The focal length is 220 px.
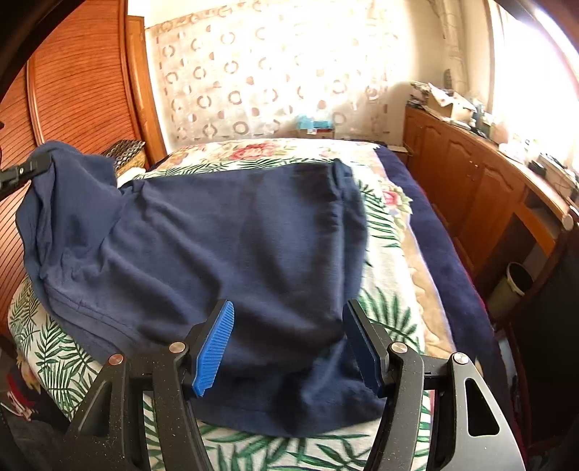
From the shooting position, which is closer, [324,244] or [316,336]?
[316,336]

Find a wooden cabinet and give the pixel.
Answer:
(481, 188)

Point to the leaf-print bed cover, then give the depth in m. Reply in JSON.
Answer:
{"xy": [391, 315], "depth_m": 0.159}

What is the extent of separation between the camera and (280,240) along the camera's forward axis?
21.3 centimetres

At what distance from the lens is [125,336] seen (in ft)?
0.496

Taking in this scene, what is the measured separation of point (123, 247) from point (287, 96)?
6.429 ft

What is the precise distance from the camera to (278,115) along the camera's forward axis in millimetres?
1775

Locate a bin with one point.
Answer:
[514, 286]

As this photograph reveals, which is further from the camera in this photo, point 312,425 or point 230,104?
point 230,104

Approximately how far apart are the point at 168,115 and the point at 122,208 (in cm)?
220.8

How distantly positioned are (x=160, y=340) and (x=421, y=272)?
583mm

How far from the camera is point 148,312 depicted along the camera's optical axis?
0.169 metres

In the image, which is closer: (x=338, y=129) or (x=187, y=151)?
(x=187, y=151)

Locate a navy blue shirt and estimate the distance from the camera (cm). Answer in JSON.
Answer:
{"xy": [232, 232], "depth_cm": 23.4}

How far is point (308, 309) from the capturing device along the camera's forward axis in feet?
0.484

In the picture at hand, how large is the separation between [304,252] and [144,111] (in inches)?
93.08

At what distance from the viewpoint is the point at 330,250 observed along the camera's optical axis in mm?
191

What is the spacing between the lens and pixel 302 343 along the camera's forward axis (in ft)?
0.427

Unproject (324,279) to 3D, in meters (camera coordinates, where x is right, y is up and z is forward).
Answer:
(0.027, -0.025, 0.165)

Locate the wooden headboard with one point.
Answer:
(80, 94)

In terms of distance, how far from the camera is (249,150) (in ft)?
3.903

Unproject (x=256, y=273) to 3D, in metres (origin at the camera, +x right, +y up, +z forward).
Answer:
(-0.027, -0.023, 0.189)
